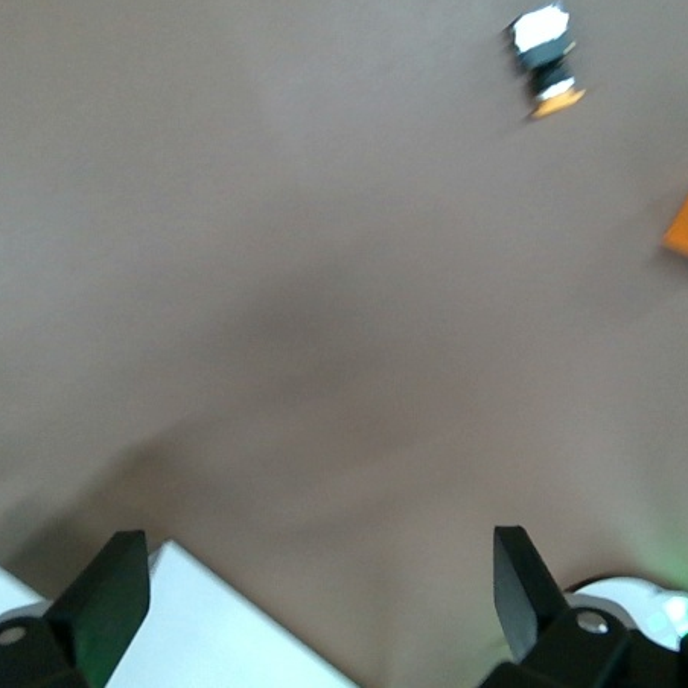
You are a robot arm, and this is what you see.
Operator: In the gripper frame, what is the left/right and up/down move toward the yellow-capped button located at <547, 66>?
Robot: Right by 16.3 centimetres, then up by 22.9 centimetres.
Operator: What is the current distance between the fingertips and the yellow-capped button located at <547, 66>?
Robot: 43.2 centimetres.
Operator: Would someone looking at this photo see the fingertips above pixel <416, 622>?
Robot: Yes.
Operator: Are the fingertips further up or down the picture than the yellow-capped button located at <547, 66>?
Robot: Down.
